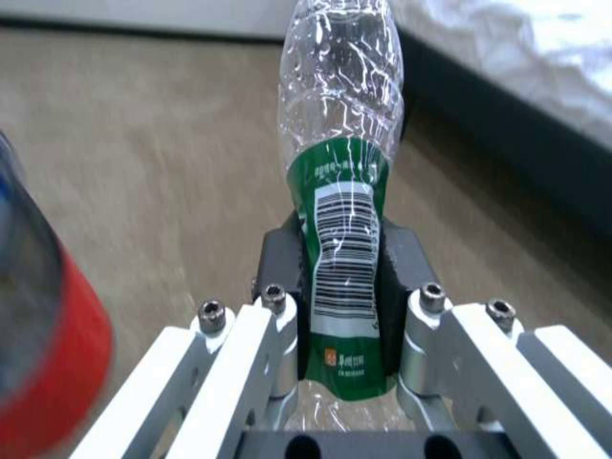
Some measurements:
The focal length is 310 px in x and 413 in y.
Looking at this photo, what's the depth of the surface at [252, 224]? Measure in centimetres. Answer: 88.8 cm
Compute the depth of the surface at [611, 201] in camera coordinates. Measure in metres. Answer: 0.820 m
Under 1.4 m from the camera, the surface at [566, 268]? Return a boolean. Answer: true
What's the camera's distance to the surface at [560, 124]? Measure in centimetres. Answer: 88.8 cm
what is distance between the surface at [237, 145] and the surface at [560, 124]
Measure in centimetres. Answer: 101.5 cm
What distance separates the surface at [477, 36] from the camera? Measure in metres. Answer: 1.053 m
